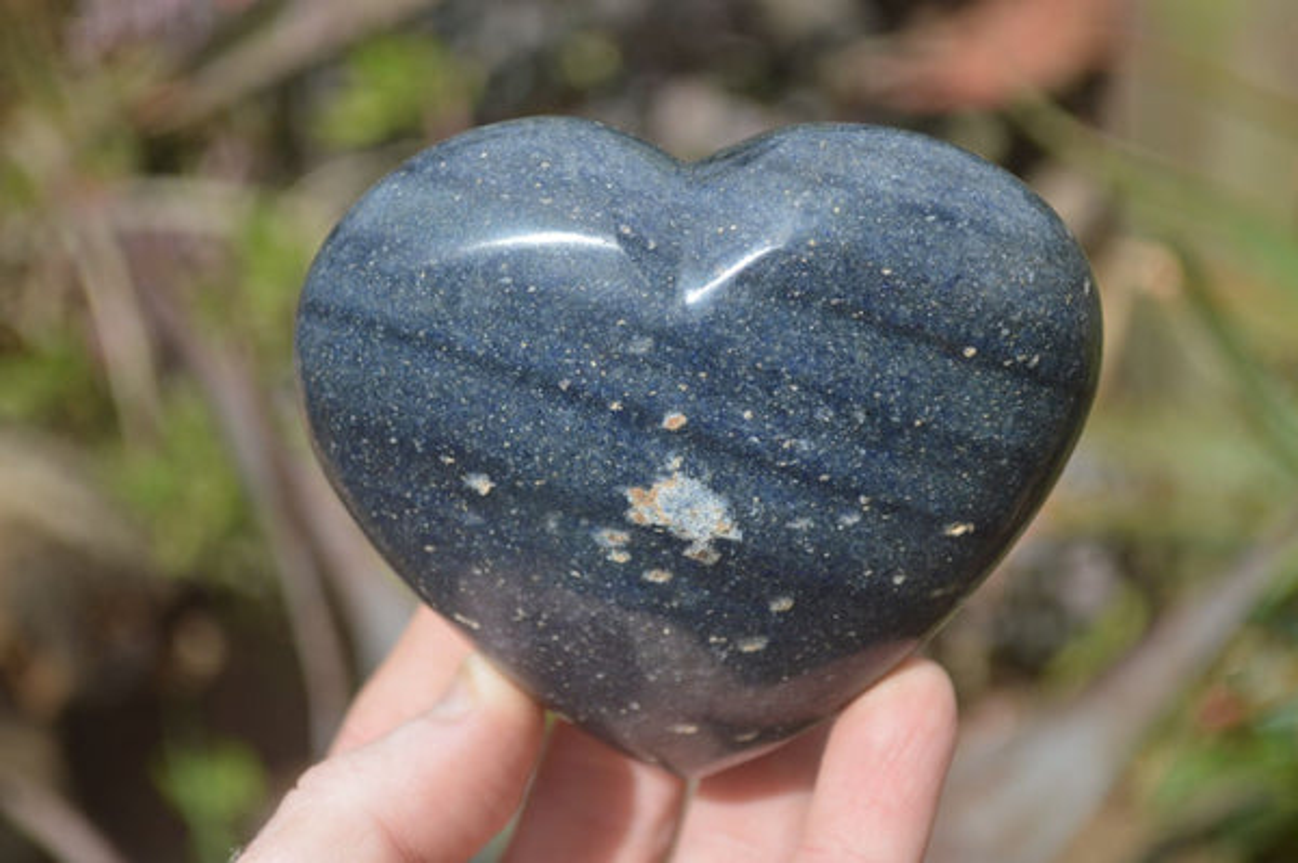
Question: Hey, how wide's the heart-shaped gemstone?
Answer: roughly 0.093 metres

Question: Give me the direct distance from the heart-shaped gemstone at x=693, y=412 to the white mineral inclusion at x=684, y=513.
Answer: roughly 0.012 metres

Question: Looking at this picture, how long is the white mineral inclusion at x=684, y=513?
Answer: roughly 0.014 metres

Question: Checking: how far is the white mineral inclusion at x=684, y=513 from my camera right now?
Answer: roughly 0.242 metres

